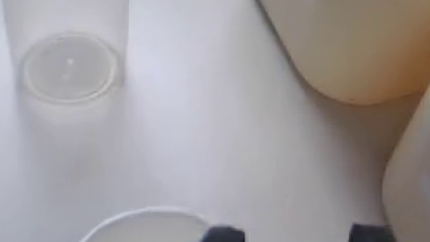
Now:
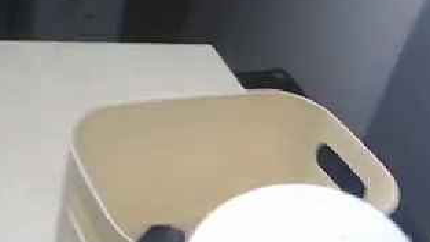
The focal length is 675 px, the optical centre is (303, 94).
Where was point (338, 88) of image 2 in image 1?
out of view
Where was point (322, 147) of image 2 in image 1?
out of view
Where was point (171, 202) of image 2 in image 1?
out of view
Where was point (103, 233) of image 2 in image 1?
out of view
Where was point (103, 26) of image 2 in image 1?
out of view
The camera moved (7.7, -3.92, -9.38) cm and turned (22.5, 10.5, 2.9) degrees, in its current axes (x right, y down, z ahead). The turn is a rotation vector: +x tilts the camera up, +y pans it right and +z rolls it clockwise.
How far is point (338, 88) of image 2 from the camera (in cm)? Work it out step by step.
In image 1: out of view, so can't triangulate
Estimated depth ≈ 132.6 cm
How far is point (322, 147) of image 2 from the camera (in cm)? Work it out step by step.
In image 1: out of view, so can't triangulate
Estimated depth ≈ 63.8 cm
